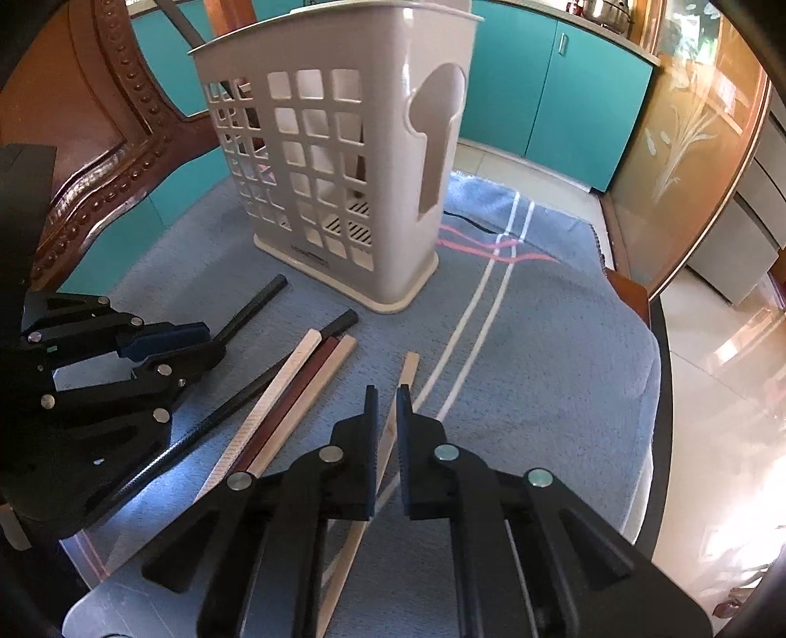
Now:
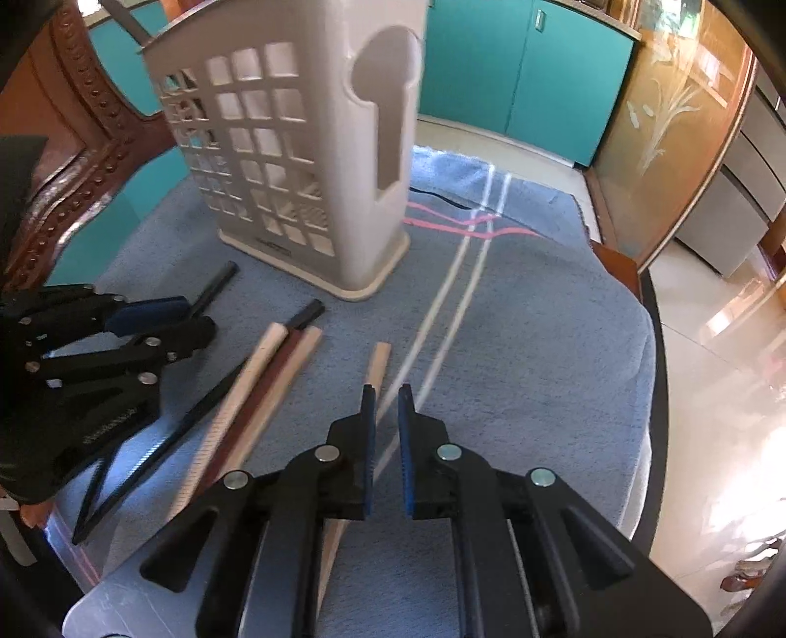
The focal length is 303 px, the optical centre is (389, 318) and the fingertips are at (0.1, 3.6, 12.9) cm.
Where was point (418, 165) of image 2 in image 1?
[449, 188]
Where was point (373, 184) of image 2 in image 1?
[416, 208]
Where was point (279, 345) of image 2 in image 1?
[312, 351]
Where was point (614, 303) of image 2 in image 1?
[624, 327]
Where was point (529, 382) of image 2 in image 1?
[545, 396]
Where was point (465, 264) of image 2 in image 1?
[489, 286]
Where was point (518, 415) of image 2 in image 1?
[533, 426]
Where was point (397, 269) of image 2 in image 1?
[427, 286]
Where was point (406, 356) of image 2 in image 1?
[433, 367]
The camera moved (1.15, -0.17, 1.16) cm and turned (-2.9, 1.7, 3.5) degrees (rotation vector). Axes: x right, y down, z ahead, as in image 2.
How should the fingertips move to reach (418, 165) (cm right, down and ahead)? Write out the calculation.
Match in image 1: (449, 188)
Lens distortion: too large to triangulate
Depth ≈ 21.1 cm
Right of the camera ≈ 2.3 cm
Down from the camera ≈ -11.8 cm
Offset = (right, down, depth) - fingertips = (2.3, -11.8, 21.1) - (0.1, 3.6, 12.9) = (2.2, -15.4, 8.2) cm
Is that point where the fingertips would close? no
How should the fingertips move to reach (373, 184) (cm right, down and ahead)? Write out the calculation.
Match in image 1: (416, 208)
Lens distortion: too large to triangulate
Depth ≈ 11.5 cm
Right of the camera ≈ -0.6 cm
Down from the camera ≈ -5.5 cm
Offset = (right, down, depth) - fingertips = (-0.6, -5.5, 11.5) - (0.1, 3.6, 12.9) = (-0.7, -9.1, -1.4) cm
Is that point where the fingertips would close? no
